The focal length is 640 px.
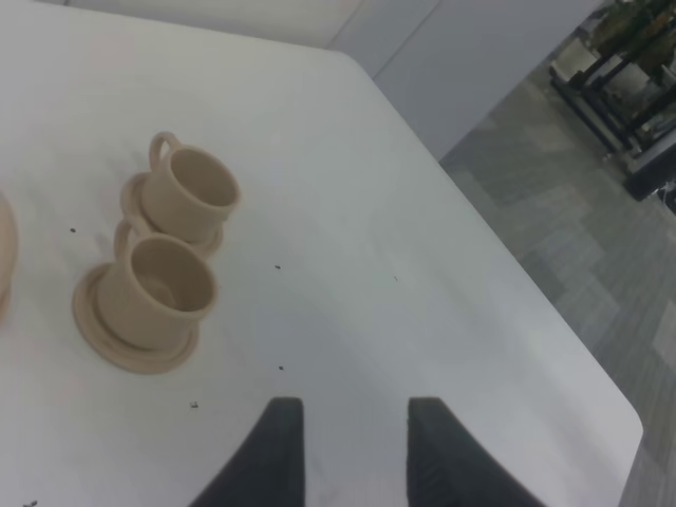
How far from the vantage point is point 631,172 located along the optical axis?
3.45 meters

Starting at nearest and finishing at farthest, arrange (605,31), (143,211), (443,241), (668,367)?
1. (143,211)
2. (443,241)
3. (668,367)
4. (605,31)

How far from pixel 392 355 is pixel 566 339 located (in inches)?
8.15

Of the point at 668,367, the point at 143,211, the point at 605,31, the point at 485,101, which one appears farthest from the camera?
the point at 605,31

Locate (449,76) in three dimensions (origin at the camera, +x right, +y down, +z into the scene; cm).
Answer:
(15.5, -23.9, 88.7)

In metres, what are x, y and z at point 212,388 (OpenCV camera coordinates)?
(-0.057, 0.064, 0.298)

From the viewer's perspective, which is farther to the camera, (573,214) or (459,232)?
(573,214)

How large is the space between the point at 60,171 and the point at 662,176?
3.42 metres

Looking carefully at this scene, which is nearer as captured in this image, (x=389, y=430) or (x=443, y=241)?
(x=389, y=430)

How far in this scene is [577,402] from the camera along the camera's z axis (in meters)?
0.48

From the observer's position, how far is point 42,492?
230 mm

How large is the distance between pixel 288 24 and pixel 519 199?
1673mm

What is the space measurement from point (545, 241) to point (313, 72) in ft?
5.60

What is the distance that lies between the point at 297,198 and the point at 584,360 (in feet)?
0.92

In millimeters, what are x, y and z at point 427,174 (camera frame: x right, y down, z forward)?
(75, -63, 533)

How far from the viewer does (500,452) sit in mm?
400

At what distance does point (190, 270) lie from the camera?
287mm

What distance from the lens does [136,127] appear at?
36.0 cm

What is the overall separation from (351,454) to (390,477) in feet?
0.09

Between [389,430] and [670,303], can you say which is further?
[670,303]

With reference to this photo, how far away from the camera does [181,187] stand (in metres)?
0.29

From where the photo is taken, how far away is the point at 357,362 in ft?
1.20

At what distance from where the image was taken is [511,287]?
1.695ft
